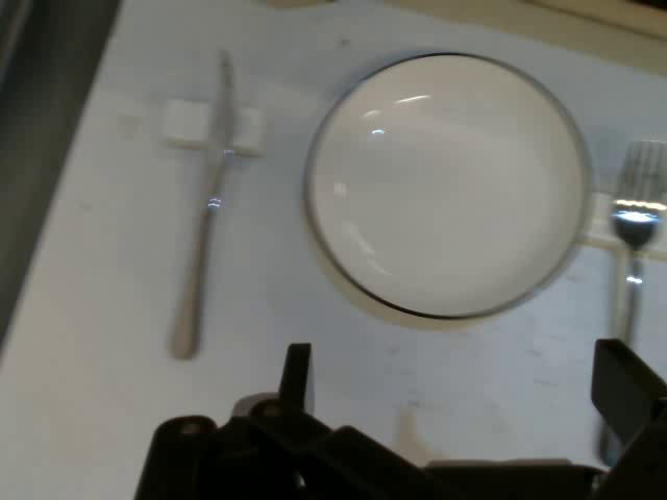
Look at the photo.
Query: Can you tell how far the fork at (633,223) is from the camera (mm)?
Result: Somewhere near 427 mm.
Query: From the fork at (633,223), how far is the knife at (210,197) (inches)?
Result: About 11.7 in, straight-line.
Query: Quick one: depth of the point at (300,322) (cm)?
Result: It's roughly 44.2 cm from the lens.
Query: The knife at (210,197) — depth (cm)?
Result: 47.1 cm.
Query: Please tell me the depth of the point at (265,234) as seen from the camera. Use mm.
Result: About 459 mm from the camera.
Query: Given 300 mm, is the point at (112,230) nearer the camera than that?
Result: Nope.
